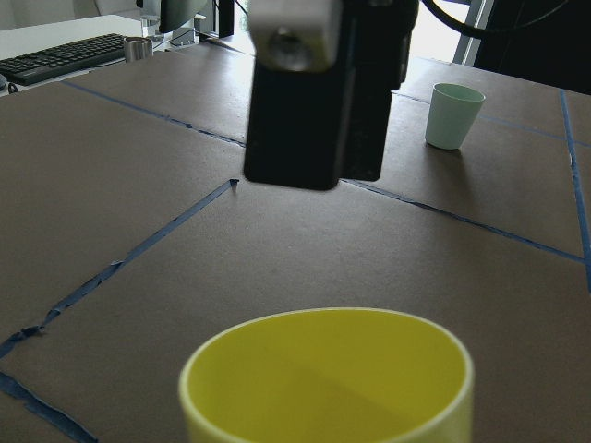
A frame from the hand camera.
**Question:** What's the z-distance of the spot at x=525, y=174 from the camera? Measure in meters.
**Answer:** I'd estimate 0.628 meters.

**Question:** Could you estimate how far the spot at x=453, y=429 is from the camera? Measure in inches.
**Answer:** I'd say 3.9 inches.

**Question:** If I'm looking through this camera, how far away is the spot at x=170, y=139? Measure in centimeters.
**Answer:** Close to 58.3 centimeters.

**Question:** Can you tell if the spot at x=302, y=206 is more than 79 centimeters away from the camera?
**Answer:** no

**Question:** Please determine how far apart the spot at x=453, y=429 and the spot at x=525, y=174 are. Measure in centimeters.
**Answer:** Looks like 61.9 centimeters.

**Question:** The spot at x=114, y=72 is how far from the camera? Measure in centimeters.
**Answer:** It's about 77.9 centimeters away.

